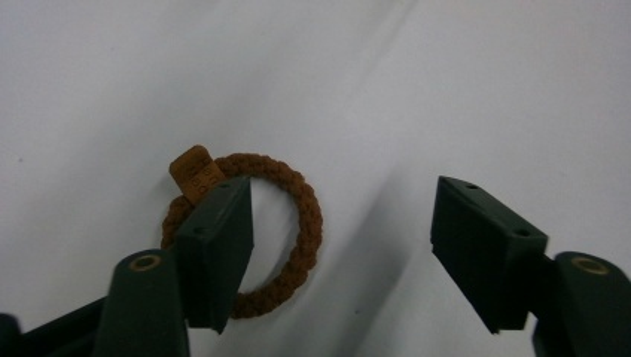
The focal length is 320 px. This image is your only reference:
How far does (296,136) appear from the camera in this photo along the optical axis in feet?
0.42

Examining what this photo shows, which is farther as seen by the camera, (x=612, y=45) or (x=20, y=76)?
(x=612, y=45)

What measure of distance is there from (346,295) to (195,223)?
0.07 metres

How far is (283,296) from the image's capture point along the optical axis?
108 millimetres

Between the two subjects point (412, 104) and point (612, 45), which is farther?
point (612, 45)

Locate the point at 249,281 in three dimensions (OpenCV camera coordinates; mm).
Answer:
(-23, 36, 113)

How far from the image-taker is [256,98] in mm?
131

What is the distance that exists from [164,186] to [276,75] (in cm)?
6.3

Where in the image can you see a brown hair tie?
[298,223]

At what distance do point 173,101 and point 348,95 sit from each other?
7.1 cm

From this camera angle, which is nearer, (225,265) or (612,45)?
(225,265)

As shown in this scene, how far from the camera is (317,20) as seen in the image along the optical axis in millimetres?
145

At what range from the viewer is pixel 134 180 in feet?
0.38

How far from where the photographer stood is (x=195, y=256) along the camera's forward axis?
0.06 m

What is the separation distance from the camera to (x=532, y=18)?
160 mm

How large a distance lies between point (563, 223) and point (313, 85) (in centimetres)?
11.9

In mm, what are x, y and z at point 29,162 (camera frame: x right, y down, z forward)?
(-102, -6, 114)

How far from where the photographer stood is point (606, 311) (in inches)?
2.07
